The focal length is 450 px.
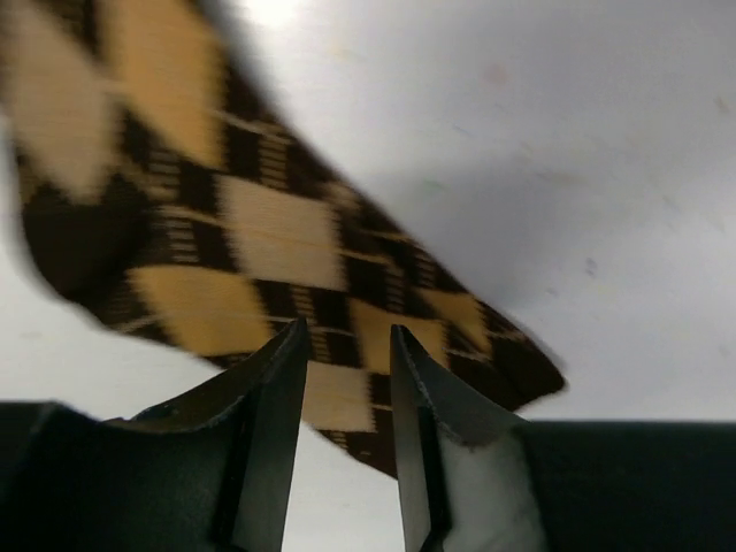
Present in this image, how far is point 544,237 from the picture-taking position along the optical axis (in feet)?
0.53

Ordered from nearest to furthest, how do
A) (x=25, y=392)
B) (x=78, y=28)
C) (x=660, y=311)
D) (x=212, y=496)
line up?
1. (x=212, y=496)
2. (x=78, y=28)
3. (x=660, y=311)
4. (x=25, y=392)

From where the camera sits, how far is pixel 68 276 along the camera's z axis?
0.523 feet

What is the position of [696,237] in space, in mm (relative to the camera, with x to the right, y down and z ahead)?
(119, -15, 160)

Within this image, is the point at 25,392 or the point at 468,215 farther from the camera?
the point at 25,392

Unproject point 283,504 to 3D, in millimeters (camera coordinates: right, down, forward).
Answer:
(-21, 57, 113)

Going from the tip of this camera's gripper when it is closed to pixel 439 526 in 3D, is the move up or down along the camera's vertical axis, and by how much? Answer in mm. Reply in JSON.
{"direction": "down", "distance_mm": 18}

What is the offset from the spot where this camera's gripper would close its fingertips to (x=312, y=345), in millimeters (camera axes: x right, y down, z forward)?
(-15, 8, 24)

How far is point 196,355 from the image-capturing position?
172 mm

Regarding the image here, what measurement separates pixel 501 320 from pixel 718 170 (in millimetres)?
87

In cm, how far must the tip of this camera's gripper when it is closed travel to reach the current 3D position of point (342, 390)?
4.5

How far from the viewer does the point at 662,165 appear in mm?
148

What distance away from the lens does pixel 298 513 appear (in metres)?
0.23

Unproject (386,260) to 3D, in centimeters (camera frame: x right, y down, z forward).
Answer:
(0.7, -0.7, 16.1)

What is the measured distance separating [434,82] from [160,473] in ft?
0.42

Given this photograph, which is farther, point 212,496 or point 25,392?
point 25,392

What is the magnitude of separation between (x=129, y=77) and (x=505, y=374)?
0.17 meters

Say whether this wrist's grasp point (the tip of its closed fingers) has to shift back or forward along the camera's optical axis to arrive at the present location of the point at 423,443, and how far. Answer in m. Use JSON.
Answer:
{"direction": "back", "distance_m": 0.083}

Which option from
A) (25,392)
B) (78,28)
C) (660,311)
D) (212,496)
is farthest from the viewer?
(25,392)

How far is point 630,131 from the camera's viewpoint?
0.14m

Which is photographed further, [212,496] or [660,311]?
[660,311]

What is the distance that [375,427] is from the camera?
194 mm

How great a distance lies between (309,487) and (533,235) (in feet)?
0.53

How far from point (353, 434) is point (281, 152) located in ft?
0.40

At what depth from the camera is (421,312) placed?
17.0 cm

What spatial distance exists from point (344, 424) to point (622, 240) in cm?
13.1

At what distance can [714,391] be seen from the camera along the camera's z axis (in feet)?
0.63
